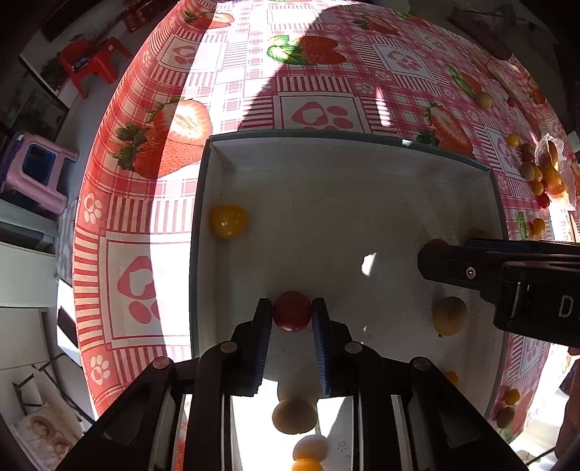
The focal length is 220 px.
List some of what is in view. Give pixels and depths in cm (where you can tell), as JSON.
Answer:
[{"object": "shallow white box", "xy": [348, 145], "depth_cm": 12.1}, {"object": "pink stool", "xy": [36, 170]}, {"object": "red cherry tomato", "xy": [292, 311], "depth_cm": 11.0}, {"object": "yellow fruit", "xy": [228, 221], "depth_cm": 12.1}]

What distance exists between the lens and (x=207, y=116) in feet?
0.503

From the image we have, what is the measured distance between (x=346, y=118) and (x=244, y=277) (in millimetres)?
146

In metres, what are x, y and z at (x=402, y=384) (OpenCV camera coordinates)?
(0.038, 0.048, 0.060)

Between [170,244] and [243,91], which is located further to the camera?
[243,91]

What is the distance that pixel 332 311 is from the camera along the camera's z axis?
0.129m

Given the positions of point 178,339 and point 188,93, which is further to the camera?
point 188,93

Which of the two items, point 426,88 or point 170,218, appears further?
point 426,88

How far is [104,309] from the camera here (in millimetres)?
95

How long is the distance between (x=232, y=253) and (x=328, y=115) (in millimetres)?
131

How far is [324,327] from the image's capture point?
0.094 metres

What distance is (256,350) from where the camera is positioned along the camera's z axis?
79mm

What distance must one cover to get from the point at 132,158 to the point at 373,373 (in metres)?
0.187

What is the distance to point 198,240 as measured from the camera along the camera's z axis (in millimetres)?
104

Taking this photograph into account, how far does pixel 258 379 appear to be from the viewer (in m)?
0.071

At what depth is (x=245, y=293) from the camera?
130 mm

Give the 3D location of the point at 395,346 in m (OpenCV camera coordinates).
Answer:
(0.068, 0.065, 0.126)

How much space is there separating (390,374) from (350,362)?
16 mm
